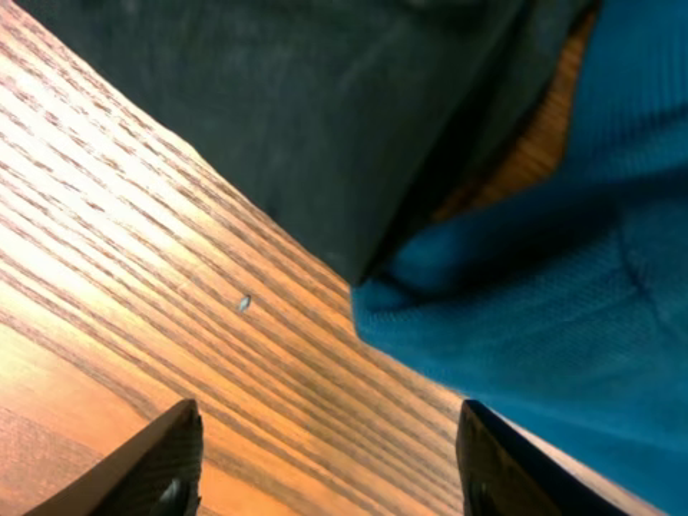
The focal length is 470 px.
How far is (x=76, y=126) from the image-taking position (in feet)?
0.390

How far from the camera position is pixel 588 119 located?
4.20 inches

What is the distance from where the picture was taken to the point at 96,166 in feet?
0.405

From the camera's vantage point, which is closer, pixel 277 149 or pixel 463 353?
pixel 277 149

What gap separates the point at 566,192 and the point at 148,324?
126 millimetres

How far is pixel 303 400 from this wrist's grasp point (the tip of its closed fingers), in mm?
62

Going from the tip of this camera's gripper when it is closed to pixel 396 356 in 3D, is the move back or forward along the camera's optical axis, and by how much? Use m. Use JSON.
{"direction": "forward", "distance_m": 0.042}

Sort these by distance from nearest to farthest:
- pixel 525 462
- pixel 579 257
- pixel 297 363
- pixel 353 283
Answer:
pixel 525 462 < pixel 353 283 < pixel 579 257 < pixel 297 363

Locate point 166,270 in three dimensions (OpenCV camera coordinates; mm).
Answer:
(-52, 4, 136)

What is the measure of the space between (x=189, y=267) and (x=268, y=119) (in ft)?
0.227

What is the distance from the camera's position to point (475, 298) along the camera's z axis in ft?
0.416

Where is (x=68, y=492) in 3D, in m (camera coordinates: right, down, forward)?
(-0.036, 0.031, 0.059)

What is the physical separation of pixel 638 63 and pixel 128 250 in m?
0.136

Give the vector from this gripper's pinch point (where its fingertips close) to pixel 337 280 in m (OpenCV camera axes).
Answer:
(0.001, -0.028, 0.037)

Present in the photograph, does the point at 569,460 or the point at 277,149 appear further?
the point at 569,460

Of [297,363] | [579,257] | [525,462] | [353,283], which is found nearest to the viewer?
[525,462]

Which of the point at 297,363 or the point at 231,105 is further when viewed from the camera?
the point at 297,363

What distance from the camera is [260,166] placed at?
0.285ft

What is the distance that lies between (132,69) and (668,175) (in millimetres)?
119

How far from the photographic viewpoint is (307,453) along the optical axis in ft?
0.544

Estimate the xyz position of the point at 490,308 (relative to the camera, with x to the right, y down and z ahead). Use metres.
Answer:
(0.039, 0.014, 0.126)

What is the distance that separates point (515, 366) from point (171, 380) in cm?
11.0

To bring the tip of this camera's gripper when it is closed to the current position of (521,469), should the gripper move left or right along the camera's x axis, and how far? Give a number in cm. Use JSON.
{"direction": "right", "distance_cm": 2.8}

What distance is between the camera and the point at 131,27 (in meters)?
0.081

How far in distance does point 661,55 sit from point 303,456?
156 mm

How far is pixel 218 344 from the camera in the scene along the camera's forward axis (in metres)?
0.147

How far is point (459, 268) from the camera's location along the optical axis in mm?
126
